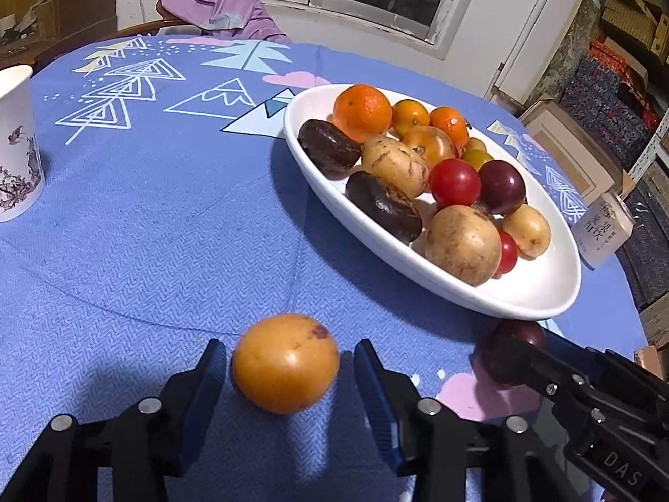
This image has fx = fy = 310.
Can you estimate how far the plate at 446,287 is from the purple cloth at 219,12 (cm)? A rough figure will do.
about 100 cm

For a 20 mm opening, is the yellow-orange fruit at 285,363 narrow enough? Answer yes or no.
no

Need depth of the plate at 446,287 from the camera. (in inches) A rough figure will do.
about 5 in

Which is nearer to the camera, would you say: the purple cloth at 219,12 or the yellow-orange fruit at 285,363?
the yellow-orange fruit

